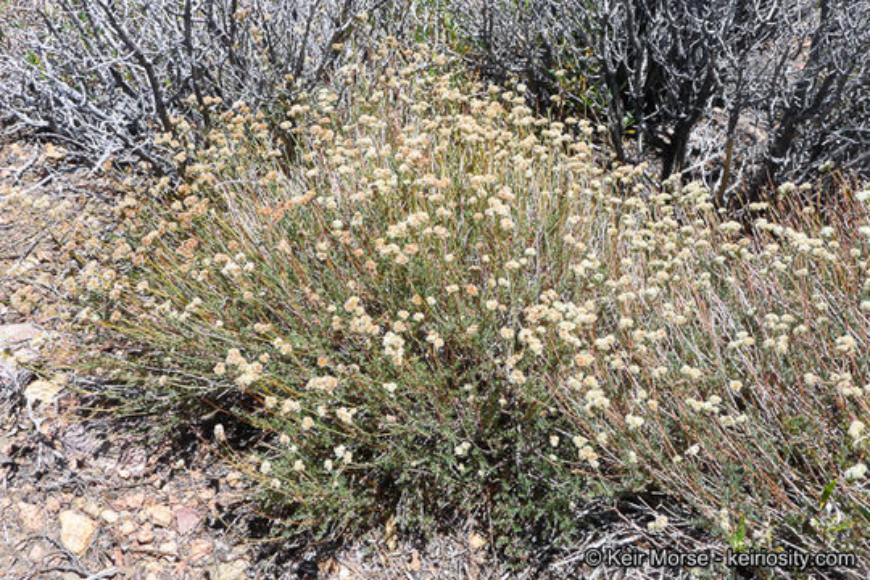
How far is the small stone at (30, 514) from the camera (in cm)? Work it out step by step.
Endpoints: (30, 503), (30, 530)
Physical span ~ 10.9 cm
Span in the image = 530 - 503 = 27 px
Focal length ~ 650 px
Depth = focal length * physical span / span in the image = 650 * 10.9 / 27 = 262.4 cm
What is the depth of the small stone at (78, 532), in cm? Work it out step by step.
Endpoints: (78, 511), (78, 555)
Physical span ~ 17.1 cm
Span in the image = 555 - 511 = 44 px
Depth = focal length * physical span / span in the image = 650 * 17.1 / 44 = 252.6 cm
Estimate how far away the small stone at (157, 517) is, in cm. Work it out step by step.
Endpoints: (145, 513), (173, 513)
Physical span ~ 11.1 cm
Span in the image = 173 - 145 = 28 px
Depth = focal length * physical span / span in the image = 650 * 11.1 / 28 = 257.7 cm
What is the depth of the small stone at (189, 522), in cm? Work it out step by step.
Endpoints: (187, 507), (187, 533)
Physical span ~ 10.5 cm
Span in the image = 533 - 507 = 26 px
Depth = focal length * physical span / span in the image = 650 * 10.5 / 26 = 262.5 cm
